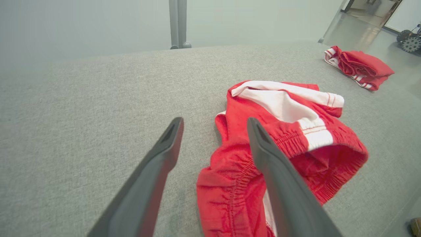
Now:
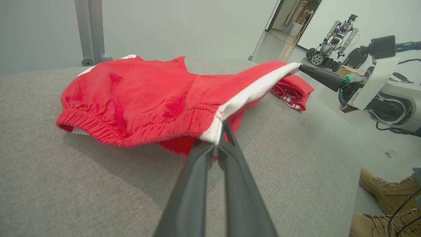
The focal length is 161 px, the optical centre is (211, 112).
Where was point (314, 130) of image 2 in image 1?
[386, 110]
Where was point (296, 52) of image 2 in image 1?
[383, 35]
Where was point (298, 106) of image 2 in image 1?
[369, 86]
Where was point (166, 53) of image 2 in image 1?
[233, 40]
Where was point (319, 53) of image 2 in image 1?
[416, 36]
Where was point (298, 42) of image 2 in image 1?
[387, 24]
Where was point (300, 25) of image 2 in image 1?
[391, 1]
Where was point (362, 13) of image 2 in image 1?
out of view
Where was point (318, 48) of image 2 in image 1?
[415, 30]
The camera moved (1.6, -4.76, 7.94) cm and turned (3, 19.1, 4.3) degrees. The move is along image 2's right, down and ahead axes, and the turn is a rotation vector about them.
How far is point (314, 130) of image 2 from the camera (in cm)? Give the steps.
Match in image 1: (386, 110)
Lens distortion: too large to triangulate
Depth by eye ~ 35.3 cm
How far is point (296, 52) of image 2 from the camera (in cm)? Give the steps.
Match in image 1: (383, 35)
Lens distortion: too large to triangulate
Depth by eye ~ 316.1 cm
